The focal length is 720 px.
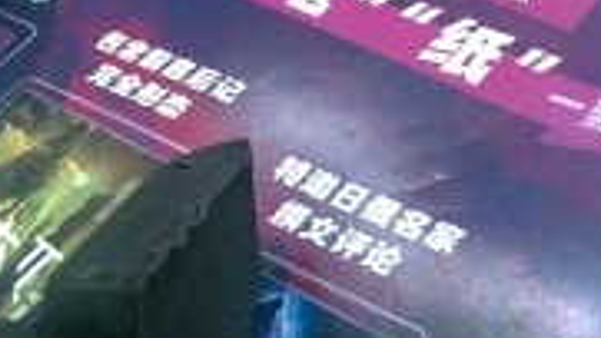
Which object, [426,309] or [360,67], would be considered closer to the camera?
[426,309]

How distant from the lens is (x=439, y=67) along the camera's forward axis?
117 mm

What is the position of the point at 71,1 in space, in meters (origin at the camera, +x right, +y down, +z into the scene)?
(-0.042, -0.032, 0.146)

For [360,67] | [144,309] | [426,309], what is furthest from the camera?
[360,67]

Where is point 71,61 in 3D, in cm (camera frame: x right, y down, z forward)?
(-4.0, -1.9, 13.9)

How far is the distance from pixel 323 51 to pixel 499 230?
45 millimetres

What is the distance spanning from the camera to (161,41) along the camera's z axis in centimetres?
13.6

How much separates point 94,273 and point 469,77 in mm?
70

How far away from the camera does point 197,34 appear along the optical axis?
13.4 centimetres

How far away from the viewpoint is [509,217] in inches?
3.99

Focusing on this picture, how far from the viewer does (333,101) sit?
120 millimetres

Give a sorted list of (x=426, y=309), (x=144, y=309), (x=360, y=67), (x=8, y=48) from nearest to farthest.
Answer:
(x=144, y=309) < (x=426, y=309) < (x=360, y=67) < (x=8, y=48)

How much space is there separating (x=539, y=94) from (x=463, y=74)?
0.013m

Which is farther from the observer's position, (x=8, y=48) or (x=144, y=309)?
(x=8, y=48)

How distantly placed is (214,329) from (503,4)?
75 mm

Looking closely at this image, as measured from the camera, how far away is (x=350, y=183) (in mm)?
111

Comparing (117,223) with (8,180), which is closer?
(117,223)

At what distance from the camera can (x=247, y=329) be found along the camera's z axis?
0.327 feet

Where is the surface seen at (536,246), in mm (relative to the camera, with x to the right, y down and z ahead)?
(33, 11, 98)

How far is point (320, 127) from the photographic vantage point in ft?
0.387

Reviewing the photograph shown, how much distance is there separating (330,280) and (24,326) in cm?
4.6

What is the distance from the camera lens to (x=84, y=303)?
6.6cm
